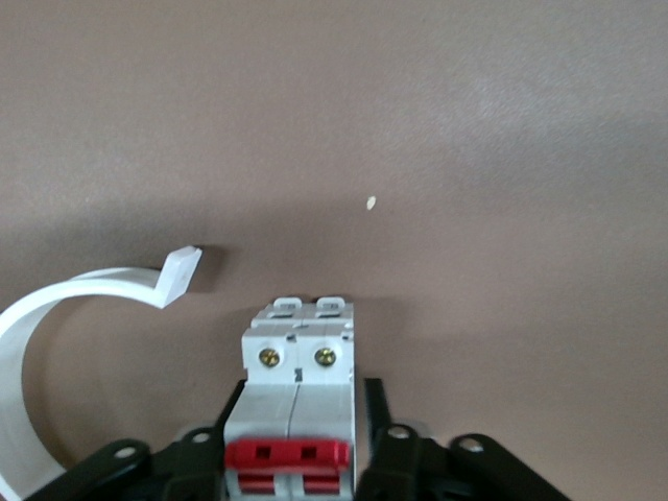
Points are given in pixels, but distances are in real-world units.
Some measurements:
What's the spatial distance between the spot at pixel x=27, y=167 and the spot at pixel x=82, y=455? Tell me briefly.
approx 13.3 cm
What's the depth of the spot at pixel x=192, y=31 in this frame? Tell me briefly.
About 15.2 cm.
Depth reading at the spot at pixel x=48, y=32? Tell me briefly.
The spot at pixel x=48, y=32 sits about 15.4 cm away.
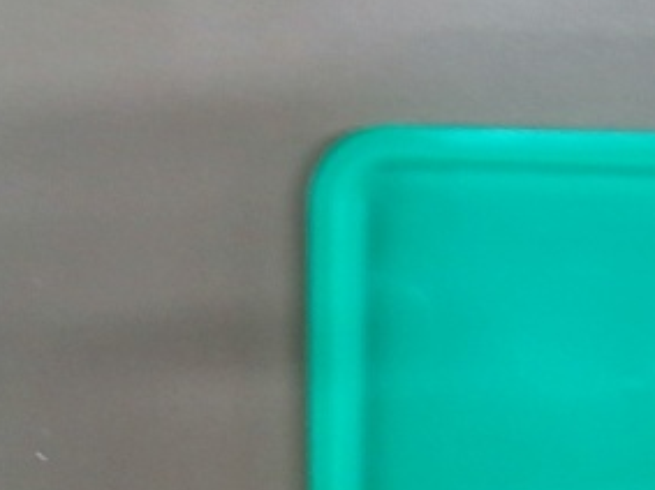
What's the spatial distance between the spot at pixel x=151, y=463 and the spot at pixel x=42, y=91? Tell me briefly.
approx 19.8 cm
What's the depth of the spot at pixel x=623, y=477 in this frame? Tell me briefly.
About 46.4 cm.
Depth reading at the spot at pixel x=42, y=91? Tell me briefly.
The spot at pixel x=42, y=91 sits about 44.3 cm away.
